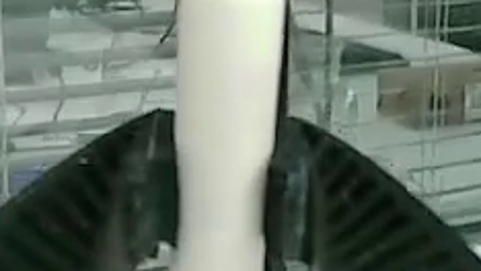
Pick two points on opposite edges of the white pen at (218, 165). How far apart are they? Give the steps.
Physical size ≈ 1.2 cm
Endpoints: (178, 163), (266, 169)
Apparent size = √((266 - 178)² + (169 - 163)²) = 88 px
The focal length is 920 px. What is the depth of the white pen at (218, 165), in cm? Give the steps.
Depth = focal length × physical size / apparent size = 920 × 1.2 / 88 = 12.5 cm
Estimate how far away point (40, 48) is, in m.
0.673
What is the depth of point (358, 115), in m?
0.764
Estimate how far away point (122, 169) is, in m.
0.119
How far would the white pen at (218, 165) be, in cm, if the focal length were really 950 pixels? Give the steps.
Depth = focal length × physical size / apparent size = 950 × 1.2 / 88 = 13.0 cm
